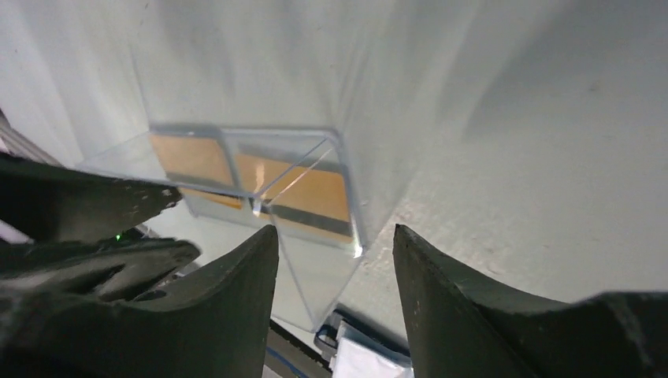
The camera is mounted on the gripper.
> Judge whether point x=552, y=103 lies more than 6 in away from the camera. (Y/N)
N
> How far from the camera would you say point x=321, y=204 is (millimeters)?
224 mm
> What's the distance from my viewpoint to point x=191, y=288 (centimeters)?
7.8 cm
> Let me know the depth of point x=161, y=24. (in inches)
8.1 in
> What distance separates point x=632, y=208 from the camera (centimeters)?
12.9 cm
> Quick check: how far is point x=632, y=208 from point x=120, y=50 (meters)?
0.312 m
